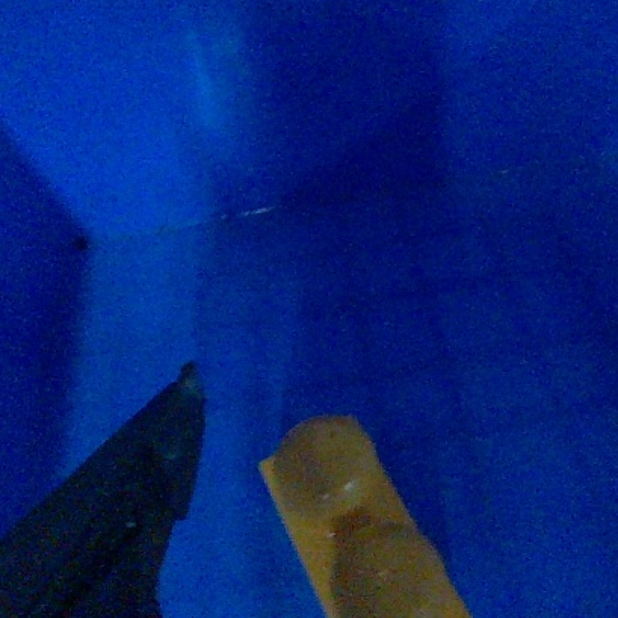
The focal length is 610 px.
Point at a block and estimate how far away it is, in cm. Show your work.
Position in the image: (355, 529)
Opposite edges: (302, 562), (406, 509)
Size in pixels = √((406 − 302)² + (562 − 509)²) = 117 px
Real size ≈ 3.0 cm
Distance from the camera = focal length × real size ÷ size in pixels = 610 × 3.0 ÷ 117 = 15.6 cm
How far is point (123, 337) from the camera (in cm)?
25.5
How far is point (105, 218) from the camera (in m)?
0.276
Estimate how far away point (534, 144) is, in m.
0.285
